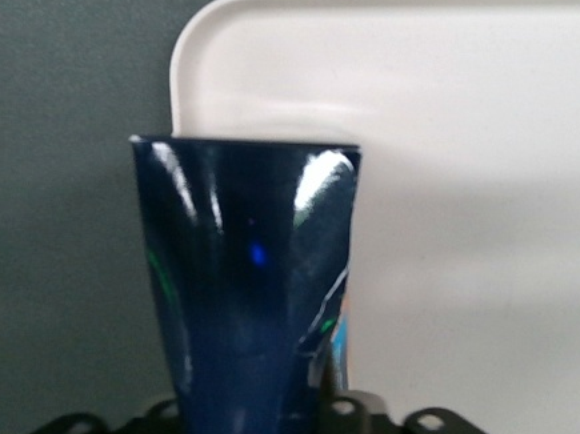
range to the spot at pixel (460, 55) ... 18.0 cm
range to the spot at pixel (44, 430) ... 11.1 cm
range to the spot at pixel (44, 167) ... 18.6 cm
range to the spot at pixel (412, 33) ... 17.8 cm
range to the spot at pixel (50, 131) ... 18.4 cm
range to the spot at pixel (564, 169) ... 19.0 cm
